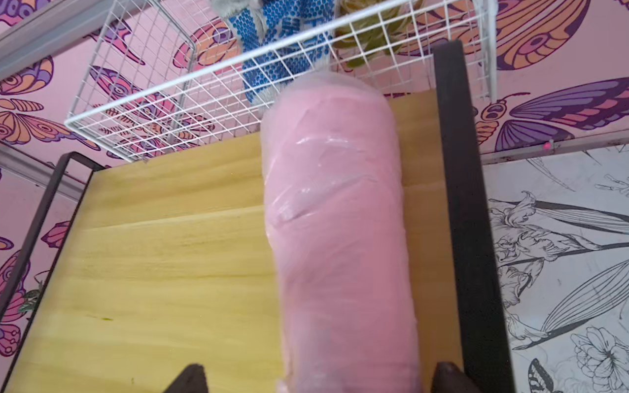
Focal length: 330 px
distance from camera to point <373, 114> - 12.7 cm
range to point <612, 391> - 34.3 cm
proximity winner point <56, 343> vs point <607, 41> - Point <56, 343>
depth reading for point <301, 157> - 12.4 cm
